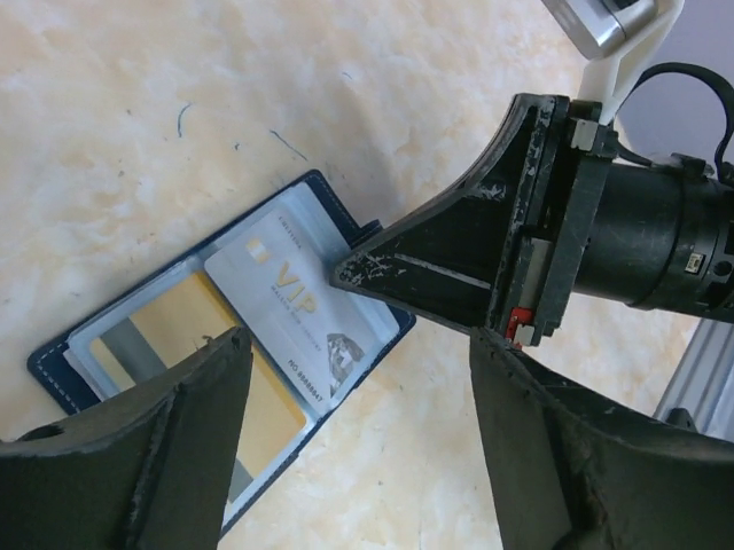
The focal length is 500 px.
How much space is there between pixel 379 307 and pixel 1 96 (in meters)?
0.186

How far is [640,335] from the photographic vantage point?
44.8 centimetres

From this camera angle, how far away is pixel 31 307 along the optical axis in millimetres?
179

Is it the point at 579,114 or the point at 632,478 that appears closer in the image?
the point at 632,478

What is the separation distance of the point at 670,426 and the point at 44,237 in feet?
0.673

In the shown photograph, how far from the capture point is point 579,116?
0.180 metres

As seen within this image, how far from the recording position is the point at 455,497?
0.937 ft

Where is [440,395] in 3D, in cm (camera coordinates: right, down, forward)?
(4.3, 7.1, 29.2)

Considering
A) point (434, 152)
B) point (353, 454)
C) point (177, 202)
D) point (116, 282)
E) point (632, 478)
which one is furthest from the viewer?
point (434, 152)

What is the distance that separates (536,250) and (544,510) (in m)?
0.114

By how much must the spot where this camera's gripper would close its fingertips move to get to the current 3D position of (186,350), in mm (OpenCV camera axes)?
(-72, 11, 52)

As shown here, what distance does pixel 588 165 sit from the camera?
0.173 meters

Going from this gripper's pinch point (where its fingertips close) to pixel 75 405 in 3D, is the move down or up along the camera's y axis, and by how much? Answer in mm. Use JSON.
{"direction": "down", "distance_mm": 28}

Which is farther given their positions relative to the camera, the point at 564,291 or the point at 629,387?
the point at 629,387

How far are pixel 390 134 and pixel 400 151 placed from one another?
0.012 m

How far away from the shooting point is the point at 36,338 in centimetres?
17.8

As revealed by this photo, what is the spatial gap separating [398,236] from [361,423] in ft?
0.332

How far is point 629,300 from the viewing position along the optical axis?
20.3 cm

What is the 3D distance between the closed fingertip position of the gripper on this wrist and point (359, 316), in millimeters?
106

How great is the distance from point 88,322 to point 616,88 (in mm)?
210

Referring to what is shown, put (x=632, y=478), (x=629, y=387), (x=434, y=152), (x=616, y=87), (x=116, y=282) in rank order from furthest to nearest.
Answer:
(x=629, y=387), (x=434, y=152), (x=116, y=282), (x=616, y=87), (x=632, y=478)

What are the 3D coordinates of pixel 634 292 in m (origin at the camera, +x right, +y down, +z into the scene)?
(0.107, 0.007, 0.198)

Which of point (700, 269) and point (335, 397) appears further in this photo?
point (335, 397)

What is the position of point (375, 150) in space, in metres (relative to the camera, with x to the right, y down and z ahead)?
(0.005, -0.074, 0.295)

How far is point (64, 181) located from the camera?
19.3cm

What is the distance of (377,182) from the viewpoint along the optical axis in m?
0.291

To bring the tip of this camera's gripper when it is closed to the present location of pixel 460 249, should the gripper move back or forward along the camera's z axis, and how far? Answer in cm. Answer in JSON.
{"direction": "forward", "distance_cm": 6.8}
